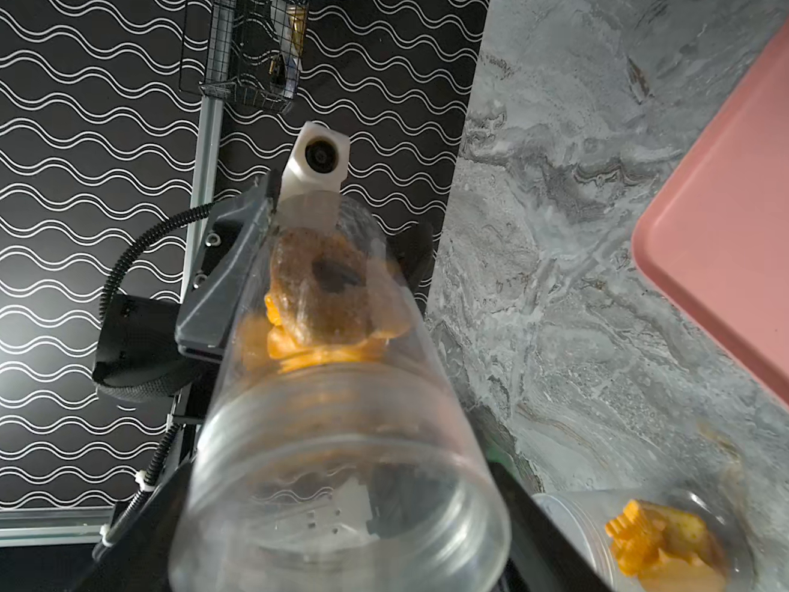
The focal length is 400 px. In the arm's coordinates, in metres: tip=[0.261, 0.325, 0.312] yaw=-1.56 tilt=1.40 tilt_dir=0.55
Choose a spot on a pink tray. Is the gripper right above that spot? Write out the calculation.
Pink tray: pixel (787, 231)
Going straight down, the gripper lands: right of the image
Offset right in the image: about -0.008 m
Offset up in the image: about 0.140 m
Image right, in the arm's axes = (cos(yaw), sin(yaw)) = (cos(-1.56), sin(-1.56)) = (0.011, -1.000)
Image up, in the arm's axes = (-sin(yaw), cos(yaw)) = (1.000, 0.011)
Move = offset right * image right + offset up * image up = -0.008 * (0.011, -1.000) + 0.140 * (1.000, 0.011) = (0.140, 0.010) m
New position = tip + move = (0.261, 0.325) + (0.140, 0.010) = (0.401, 0.335) m
Distance to move = sqrt(0.140^2 + 0.010^2) = 0.140 m
Lined up (within 0.02 m)? 0.140 >= 0.02, so no
